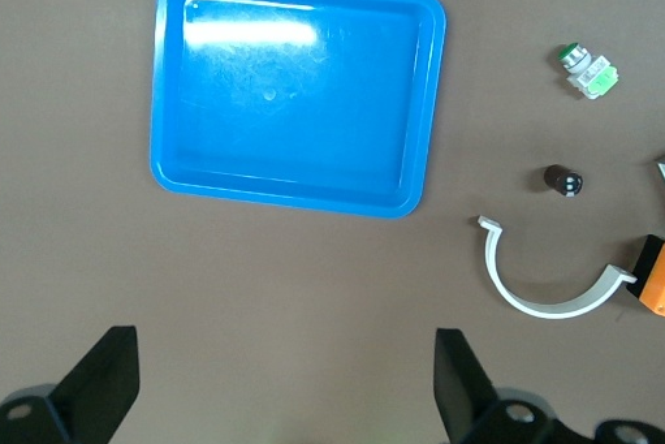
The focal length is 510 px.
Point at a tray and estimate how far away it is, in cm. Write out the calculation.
Pixel: (294, 86)
Edges: (153, 78), (433, 106)
Size in the image = sqrt((433 - 153)**2 + (106 - 78)**2) = 281 px
Actual size ~ 33.2 cm
Distance from the camera = focal length * actual size / size in the image = 510 * 33.2 / 281 = 60.3 cm
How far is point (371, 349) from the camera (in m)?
0.67
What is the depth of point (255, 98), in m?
0.62
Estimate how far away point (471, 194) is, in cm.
62.4
